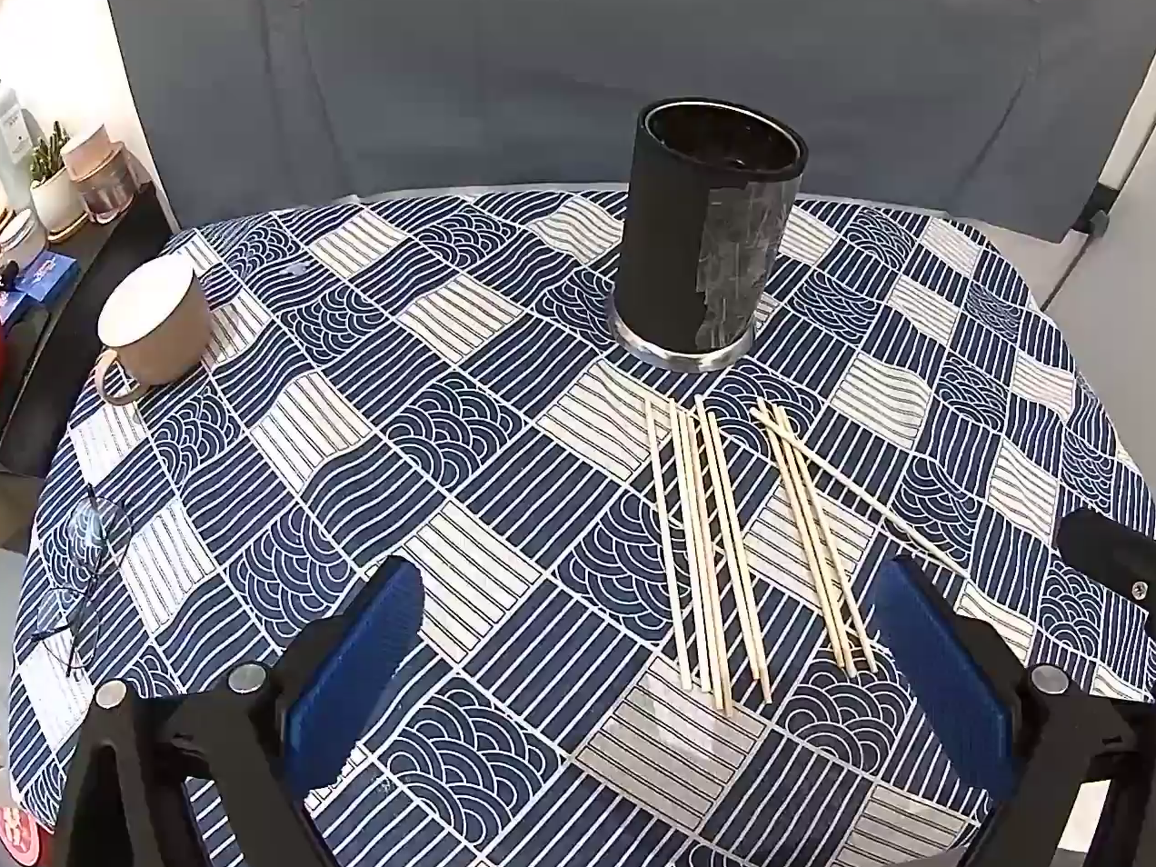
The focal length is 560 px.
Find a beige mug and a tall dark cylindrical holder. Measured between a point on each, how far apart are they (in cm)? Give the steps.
Beige mug: at (175, 322), depth ≈ 30.4 cm
Tall dark cylindrical holder: at (716, 170), depth ≈ 28.2 cm
Difference across the image ≈ 39.4 cm
Depth difference = 30.4 - 28.2 = 2.2 cm
Total distance = sqrt(difference across the image^2 + depth difference^2) = sqrt(39.4^2 + 2.2^2) = 39.5 cm
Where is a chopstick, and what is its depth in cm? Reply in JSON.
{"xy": [660, 494], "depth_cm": 33.8}
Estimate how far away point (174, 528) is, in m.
0.27
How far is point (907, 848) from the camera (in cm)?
21.5
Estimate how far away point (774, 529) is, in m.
0.34
